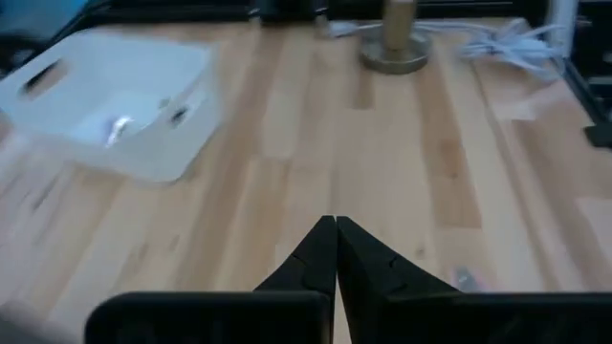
Prompt: What's the distance to the spot at (549, 284) from the camera position? Round it. Answer in a sentence.
Response: The distance from the camera to the spot at (549, 284) comes out to 24 cm.

Prompt: What distance separates the spot at (120, 259) from the camera? Round it. Answer in a sentence.
Response: By my estimate, the spot at (120, 259) is 27 cm from the camera.

Prompt: Would the spot at (514, 246) be more than 50 cm from the camera in this shot? (yes/no)
Response: No

Prompt: The spot at (303, 155) or the spot at (521, 33), farther from camera? Answer in a sentence.
Response: Of the spot at (303, 155) and the spot at (521, 33), the camera is farther from the spot at (521, 33).

Prompt: Can you tell me whether the spot at (134, 53) or the spot at (436, 18) is closer to the camera? Answer in a sentence.
Response: In the comparison between the spot at (134, 53) and the spot at (436, 18), the closer to the camera is the spot at (134, 53).

Prompt: Give an estimate of the distance between the spot at (120, 259) and the spot at (514, 246). Round it. Answer in a sentence.
Response: The direct distance between the spot at (120, 259) and the spot at (514, 246) works out to 34 cm.

